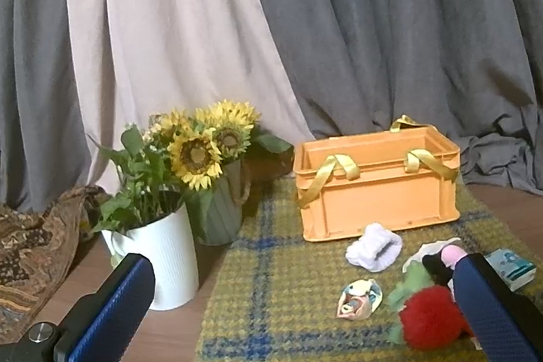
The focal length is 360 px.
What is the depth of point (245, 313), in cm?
46.7
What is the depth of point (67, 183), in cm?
82.1
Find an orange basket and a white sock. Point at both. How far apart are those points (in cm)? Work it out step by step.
Orange basket: pixel (376, 191), depth ≈ 60.4 cm
White sock: pixel (374, 254), depth ≈ 50.3 cm
Difference across the image ≈ 8.4 cm
Depth difference = 60.4 - 50.3 = 10.1 cm
Distance = √(difference across the image² + depth difference²) = √(8.4² + 10.1²) = 13.1 cm
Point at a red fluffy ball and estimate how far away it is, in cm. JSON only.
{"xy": [429, 325], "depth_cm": 33.9}
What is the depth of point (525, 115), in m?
0.683
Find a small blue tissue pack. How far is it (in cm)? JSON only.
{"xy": [512, 266], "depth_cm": 41.7}
